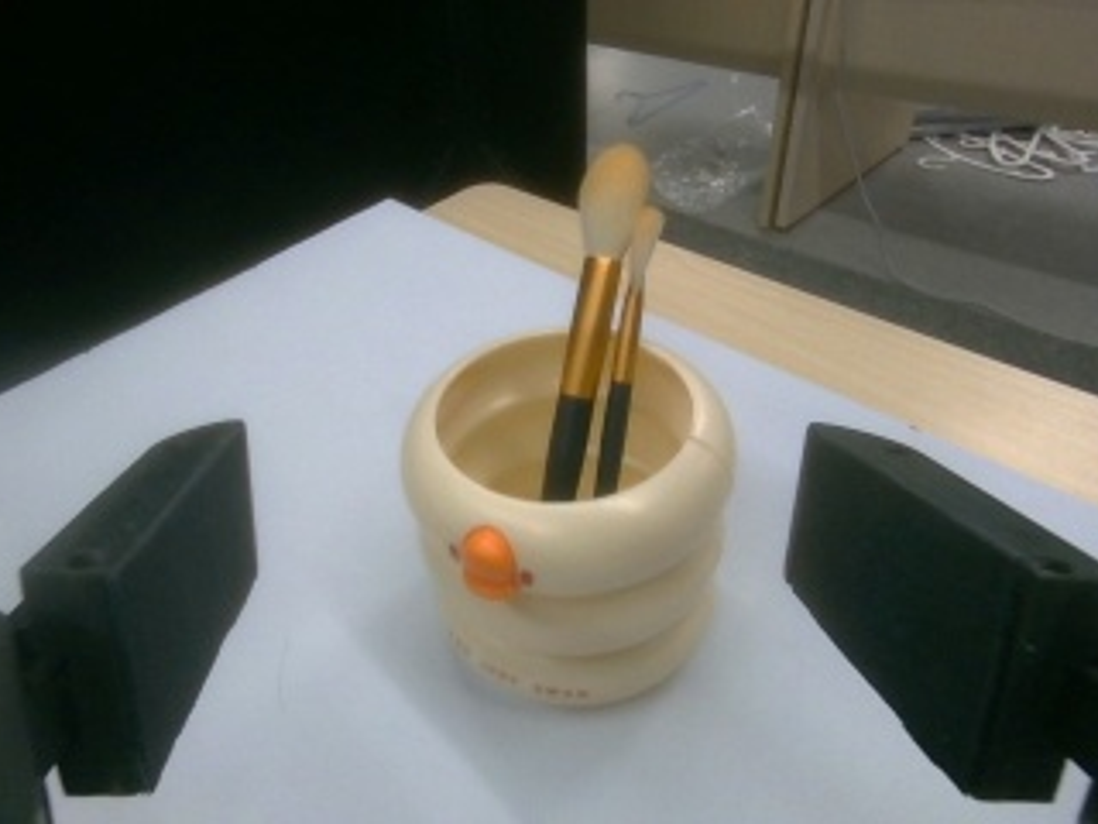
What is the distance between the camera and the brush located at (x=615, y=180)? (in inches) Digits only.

8.7

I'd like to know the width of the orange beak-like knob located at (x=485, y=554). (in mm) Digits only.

15

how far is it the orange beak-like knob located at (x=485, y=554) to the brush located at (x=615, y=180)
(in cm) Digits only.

11.6

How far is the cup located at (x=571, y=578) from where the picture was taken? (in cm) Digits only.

20.1

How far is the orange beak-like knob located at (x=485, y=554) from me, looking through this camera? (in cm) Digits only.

20.0

